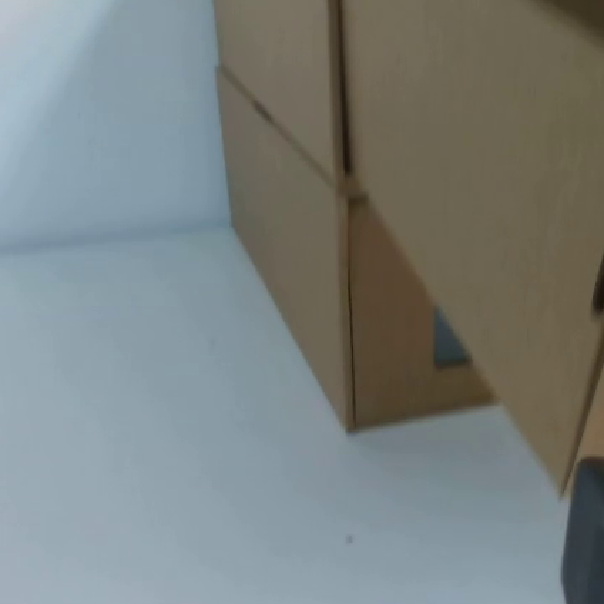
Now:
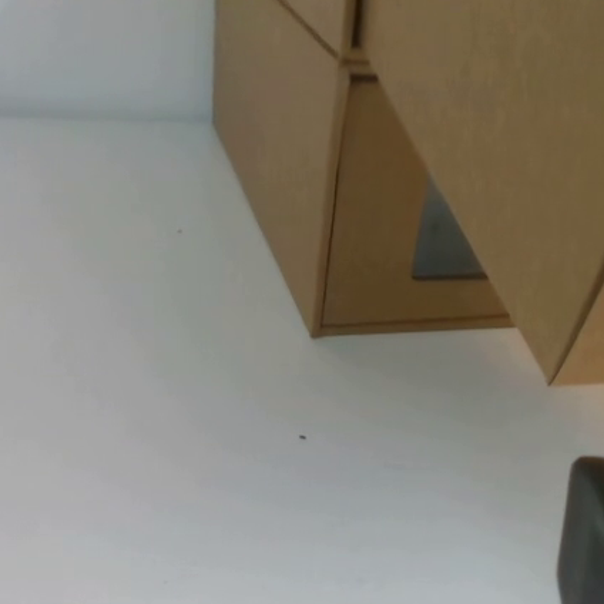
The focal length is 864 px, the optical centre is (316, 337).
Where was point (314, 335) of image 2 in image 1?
[348, 430]
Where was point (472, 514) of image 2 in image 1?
[519, 599]
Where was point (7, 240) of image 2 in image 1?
[56, 377]
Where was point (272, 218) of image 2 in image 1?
[297, 321]
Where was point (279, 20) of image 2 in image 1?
[278, 145]
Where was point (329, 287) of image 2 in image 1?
[357, 386]
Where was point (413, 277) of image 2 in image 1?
[436, 364]
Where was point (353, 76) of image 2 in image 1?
[350, 200]
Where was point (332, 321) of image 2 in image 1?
[364, 419]
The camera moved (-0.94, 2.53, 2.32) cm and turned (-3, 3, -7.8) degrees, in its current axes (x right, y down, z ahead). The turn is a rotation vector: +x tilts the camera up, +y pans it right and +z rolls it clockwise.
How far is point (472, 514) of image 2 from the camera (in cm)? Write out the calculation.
Same point in image 1: (519, 599)
Lens distortion: small
Corrected for the turn = (519, 599) rotated by (3, -3, 7.8) degrees = (436, 570)
Disparity in y = 570 - 514 = 56 px
Pixels from centre = 570 - 337 = 233 px
Depth = (focal length · move down - pixels from centre · move ahead) / disparity = (864 · 2.53 - 233 · 2.32) / 56 = (2185.92 - 540.56) / 56 = 1645.36 / 56 = 29.4 cm
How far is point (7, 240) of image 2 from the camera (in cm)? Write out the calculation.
Same point in image 1: (56, 377)
Lens distortion: small
Corrected for the turn = (56, 377) rotated by (3, -3, 7.8) degrees = (6, 293)
Disparity in y = 293 - 240 = 53 px
Pixels from centre = 293 - 337 = -44 px
Depth = (focal length · move down - pixels from centre · move ahead) / disparity = (864 · 2.53 - (-44) · 2.32) / 53 = (2185.92 - (-102.08)) / 53 = 2288 / 53 = 43.2 cm
